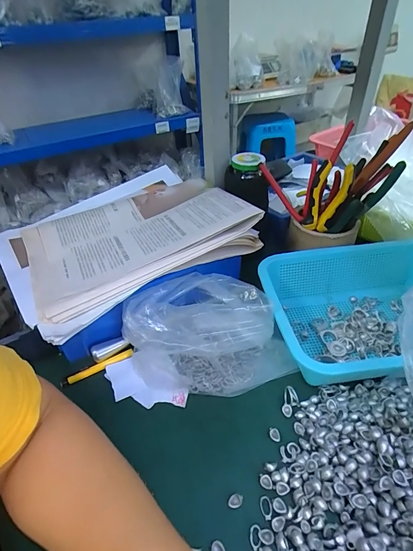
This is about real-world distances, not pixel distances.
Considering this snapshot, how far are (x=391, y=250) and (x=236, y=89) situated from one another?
147.2 centimetres

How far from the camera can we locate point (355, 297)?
483 millimetres

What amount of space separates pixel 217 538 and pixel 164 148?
222.3 cm

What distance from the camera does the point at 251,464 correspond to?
12.67 inches

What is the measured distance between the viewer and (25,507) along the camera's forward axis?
0.763 feet

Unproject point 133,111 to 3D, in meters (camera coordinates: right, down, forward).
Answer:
(-0.571, -1.278, 2.588)

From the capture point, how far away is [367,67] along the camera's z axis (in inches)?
21.68

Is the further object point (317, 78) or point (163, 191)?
point (317, 78)

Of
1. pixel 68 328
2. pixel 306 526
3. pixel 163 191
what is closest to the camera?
pixel 306 526

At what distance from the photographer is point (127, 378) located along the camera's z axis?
402mm

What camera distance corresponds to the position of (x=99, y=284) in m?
0.369

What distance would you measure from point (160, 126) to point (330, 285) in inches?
71.98

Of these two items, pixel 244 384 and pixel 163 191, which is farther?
pixel 163 191

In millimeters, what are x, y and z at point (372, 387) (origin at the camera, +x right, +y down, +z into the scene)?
(188, 127, 378)

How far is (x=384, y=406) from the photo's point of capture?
334 mm

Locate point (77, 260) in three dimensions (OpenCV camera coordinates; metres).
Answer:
(-0.165, -0.020, 0.425)

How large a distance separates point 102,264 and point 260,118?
2.056m

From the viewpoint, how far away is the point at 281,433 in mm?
345

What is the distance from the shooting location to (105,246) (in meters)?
0.442

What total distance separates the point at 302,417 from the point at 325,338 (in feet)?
0.372

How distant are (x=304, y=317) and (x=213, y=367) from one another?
0.482 ft

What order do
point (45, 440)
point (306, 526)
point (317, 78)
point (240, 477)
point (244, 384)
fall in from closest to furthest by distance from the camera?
point (45, 440) < point (306, 526) < point (240, 477) < point (244, 384) < point (317, 78)
